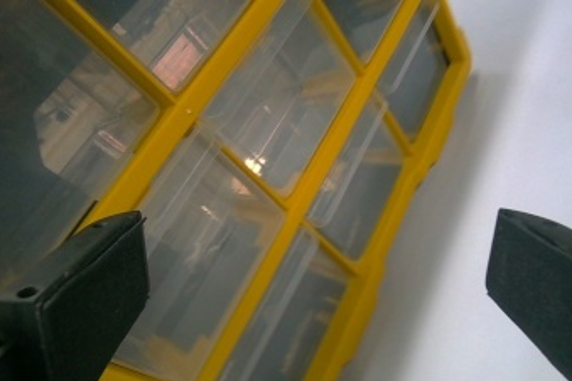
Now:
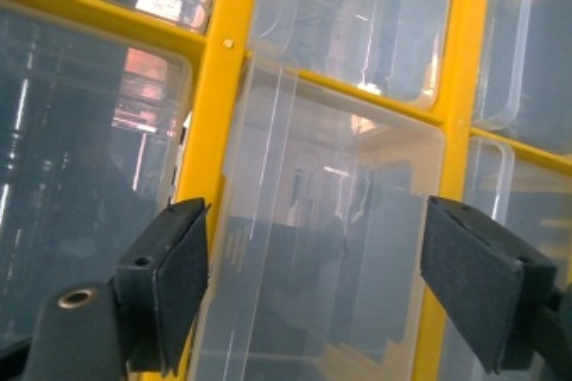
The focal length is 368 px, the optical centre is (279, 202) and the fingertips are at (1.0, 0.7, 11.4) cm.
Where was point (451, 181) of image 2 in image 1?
[278, 248]
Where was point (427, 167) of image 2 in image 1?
[269, 233]
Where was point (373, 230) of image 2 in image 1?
[220, 263]
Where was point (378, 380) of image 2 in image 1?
[184, 362]
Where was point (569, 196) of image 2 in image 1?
[342, 285]
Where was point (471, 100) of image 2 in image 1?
[308, 204]
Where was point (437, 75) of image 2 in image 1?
[297, 181]
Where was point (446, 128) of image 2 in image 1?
[288, 214]
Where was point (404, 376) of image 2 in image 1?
[201, 361]
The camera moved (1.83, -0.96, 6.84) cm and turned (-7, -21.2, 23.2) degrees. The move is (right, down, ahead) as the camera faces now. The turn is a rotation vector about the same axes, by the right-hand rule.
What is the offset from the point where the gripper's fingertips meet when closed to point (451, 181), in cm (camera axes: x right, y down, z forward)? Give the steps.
Same point in image 1: (278, 248)
Lens distortion: small
Without the rotation = (278, 248) rotated by (7, 21.2, -23.2) degrees = (427, 173)
Parallax in x = 427 - 451 = -24 px
Pixels from centre = 427 - 279 = 148 px
Depth = (focal length * move right - pixels from centre * move ahead) / parallax = (368 * 1.83 - 148 * 6.84) / (-24) = (673.44 - 1012.32) / (-24) = -338.88 / (-24) = 14.1 cm
Right of the camera = (x - centre x) * depth / focal length = (451 - 279) * 14.1 / 368 = 6.6 cm
Down from the camera = (y - centre y) * depth / focal length = (181 - 202) * 14.1 / 368 = -0.8 cm
Offset = (right, down, depth) - fingertips = (6.6, -0.8, 14.1) - (1.0, 0.7, 11.4) = (5.6, -1.5, 2.7) cm
Is that point where the fingertips would close? no
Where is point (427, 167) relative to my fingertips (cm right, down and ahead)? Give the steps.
Same point in image 1: (269, 233)
Lens distortion: small
Without the rotation = (269, 233) rotated by (7, 21.2, -23.2) degrees = (411, 162)
Parallax in x = 411 - 427 = -16 px
Pixels from centre = 411 - 279 = 132 px
Depth = (focal length * move right - pixels from centre * move ahead) / parallax = (368 * 1.83 - 132 * 6.84) / (-16) = (673.44 - 902.88) / (-16) = -229.44 / (-16) = 14.3 cm
Right of the camera = (x - centre x) * depth / focal length = (427 - 279) * 14.3 / 368 = 5.8 cm
Down from the camera = (y - centre y) * depth / focal length = (167 - 202) * 14.3 / 368 = -1.4 cm
Offset = (right, down, depth) - fingertips = (5.8, -1.4, 14.3) - (1.0, 0.7, 11.4) = (4.8, -2.1, 2.9) cm
Is that point where the fingertips would close? no
